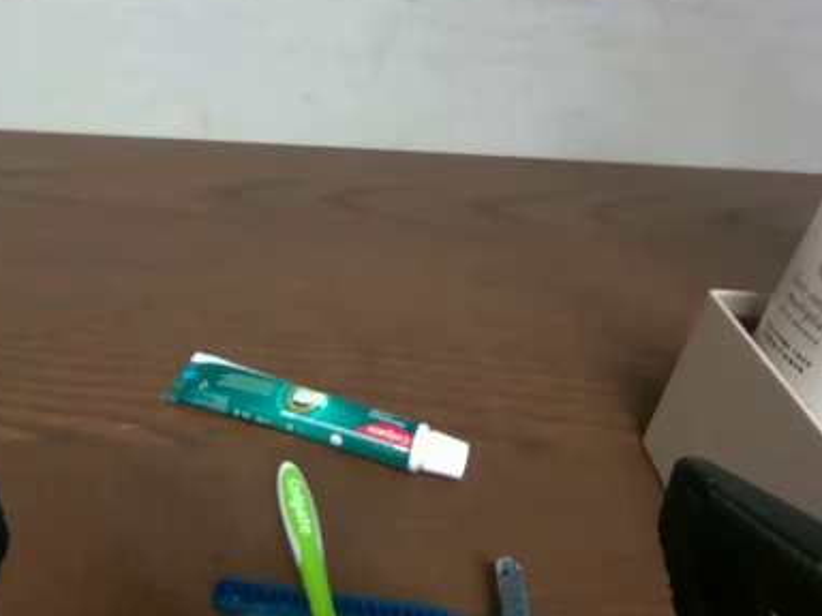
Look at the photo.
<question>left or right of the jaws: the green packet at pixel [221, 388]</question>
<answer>left</answer>
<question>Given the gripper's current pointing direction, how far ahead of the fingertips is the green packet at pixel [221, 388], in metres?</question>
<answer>Estimated 0.201m.</answer>
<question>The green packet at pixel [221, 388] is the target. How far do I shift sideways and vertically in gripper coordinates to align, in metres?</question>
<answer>Move 0.044m left and 0.133m down.</answer>
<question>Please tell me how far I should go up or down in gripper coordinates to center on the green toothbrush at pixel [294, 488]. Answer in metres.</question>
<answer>Move 0.137m down.</answer>
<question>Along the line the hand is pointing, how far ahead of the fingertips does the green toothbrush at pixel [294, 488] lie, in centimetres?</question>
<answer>13.9cm from the fingertips.</answer>
